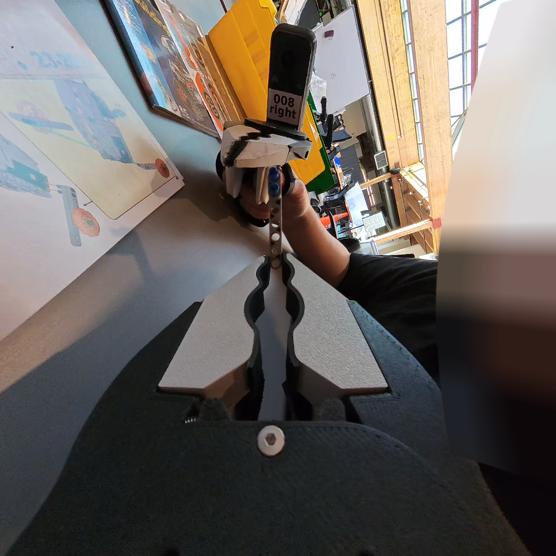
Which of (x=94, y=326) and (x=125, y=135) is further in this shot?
(x=125, y=135)

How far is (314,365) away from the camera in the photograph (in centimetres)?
7.0

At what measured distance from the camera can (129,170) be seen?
15.8 centimetres

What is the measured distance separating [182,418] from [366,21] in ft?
24.606

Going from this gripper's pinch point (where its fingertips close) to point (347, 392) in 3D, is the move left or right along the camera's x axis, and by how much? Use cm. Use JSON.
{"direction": "right", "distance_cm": 1.9}

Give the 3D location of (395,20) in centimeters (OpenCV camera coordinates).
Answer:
(243.3, -532.3, 482.1)

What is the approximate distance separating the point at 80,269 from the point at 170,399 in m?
0.085

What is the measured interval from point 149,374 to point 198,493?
36 mm

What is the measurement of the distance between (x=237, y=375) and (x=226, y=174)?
20.0 centimetres

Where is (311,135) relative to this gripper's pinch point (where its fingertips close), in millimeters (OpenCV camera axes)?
(63, -250, 281)

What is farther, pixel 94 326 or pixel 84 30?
pixel 84 30

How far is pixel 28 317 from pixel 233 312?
0.076 meters

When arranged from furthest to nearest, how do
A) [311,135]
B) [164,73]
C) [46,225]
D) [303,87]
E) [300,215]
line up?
[311,135] > [300,215] > [303,87] > [164,73] > [46,225]

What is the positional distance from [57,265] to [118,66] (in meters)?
0.179

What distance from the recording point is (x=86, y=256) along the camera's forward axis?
0.112 m

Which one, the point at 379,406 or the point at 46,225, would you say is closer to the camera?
the point at 379,406

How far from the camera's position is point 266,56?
37.6 centimetres

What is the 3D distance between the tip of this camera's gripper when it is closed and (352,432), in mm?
114

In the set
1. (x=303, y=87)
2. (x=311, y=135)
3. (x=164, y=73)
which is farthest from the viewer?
(x=311, y=135)

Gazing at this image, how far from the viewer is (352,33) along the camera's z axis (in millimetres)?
2848

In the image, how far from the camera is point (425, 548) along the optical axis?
3.7 cm

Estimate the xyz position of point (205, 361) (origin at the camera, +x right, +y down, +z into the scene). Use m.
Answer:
(-0.022, 0.026, 0.072)

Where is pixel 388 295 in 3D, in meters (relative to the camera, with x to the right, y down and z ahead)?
(0.180, 0.029, 0.382)

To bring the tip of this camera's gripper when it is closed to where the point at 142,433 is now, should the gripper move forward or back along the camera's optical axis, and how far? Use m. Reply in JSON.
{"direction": "back", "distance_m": 0.098}

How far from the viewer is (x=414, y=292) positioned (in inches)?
14.22

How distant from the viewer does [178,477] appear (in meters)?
0.045

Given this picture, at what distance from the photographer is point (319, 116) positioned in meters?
1.310
